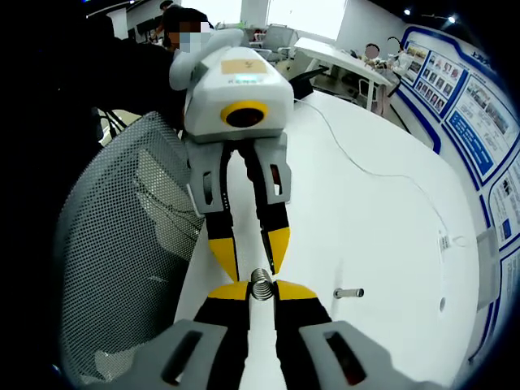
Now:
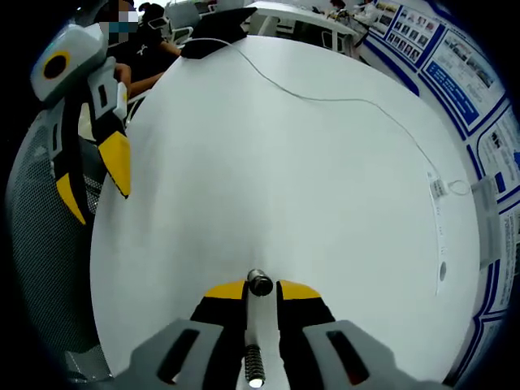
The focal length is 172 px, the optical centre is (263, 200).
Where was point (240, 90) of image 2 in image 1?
[324, 157]
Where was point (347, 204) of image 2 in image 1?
[386, 254]
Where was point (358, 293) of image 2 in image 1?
[386, 311]
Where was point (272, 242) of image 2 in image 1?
[347, 274]
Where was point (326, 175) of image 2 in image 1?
[377, 235]
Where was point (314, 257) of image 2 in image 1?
[366, 286]
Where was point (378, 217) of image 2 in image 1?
[402, 264]
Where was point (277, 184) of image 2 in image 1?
[351, 238]
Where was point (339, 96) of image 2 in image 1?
[387, 170]
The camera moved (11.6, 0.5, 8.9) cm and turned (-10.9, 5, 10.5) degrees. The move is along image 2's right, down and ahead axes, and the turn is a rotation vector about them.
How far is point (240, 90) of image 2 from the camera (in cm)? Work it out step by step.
In image 1: (324, 157)
Lens distortion: too large to triangulate
Depth by eye ≈ 24.0 cm
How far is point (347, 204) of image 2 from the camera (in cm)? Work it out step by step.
In image 1: (386, 254)
Lens distortion: too large to triangulate
Depth by eye ≈ 19.2 cm
